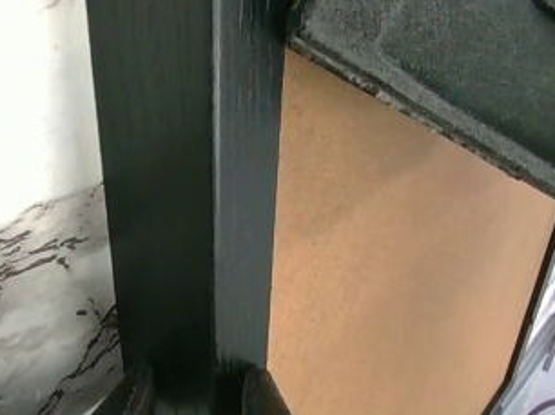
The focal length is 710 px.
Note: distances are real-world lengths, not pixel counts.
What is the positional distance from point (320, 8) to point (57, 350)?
75 mm

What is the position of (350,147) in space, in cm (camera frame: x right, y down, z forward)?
(1.8, -1.4, 17.8)

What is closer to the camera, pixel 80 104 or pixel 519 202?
pixel 80 104

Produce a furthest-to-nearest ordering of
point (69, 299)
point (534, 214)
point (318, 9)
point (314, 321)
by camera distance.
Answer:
point (534, 214)
point (314, 321)
point (69, 299)
point (318, 9)

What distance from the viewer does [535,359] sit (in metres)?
0.739

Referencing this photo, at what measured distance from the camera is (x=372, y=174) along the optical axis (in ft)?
0.637

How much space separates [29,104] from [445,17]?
0.206ft

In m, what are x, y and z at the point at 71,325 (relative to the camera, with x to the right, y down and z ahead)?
(-0.039, 0.022, 0.130)

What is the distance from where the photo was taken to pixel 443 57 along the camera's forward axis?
11.3 cm

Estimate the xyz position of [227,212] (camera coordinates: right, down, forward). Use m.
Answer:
(-0.008, 0.001, 0.116)

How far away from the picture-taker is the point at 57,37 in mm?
107

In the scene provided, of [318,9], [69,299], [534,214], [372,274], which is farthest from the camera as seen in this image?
[534,214]

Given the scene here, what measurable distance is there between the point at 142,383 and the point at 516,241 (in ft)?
0.940

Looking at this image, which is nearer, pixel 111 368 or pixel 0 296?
pixel 0 296

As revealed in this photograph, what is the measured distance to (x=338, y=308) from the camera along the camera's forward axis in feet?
0.669

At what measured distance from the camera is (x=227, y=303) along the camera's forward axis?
0.411 feet

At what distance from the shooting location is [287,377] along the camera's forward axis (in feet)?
0.626

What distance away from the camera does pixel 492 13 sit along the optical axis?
0.367 feet

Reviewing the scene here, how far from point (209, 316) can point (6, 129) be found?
4.5 cm

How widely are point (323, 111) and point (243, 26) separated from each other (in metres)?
0.059

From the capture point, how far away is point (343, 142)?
0.173 m

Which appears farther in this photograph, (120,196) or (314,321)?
(314,321)

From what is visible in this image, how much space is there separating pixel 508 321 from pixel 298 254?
0.308 m
